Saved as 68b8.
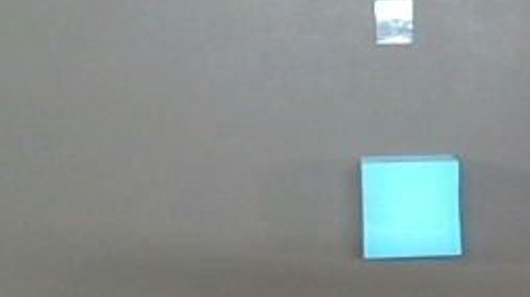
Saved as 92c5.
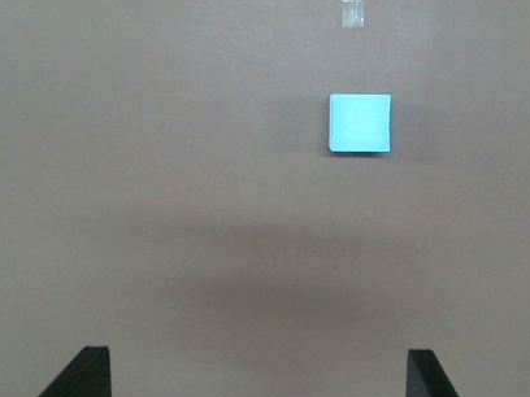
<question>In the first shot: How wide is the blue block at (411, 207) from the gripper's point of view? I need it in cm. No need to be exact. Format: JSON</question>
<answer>{"estimate_cm": 6}</answer>
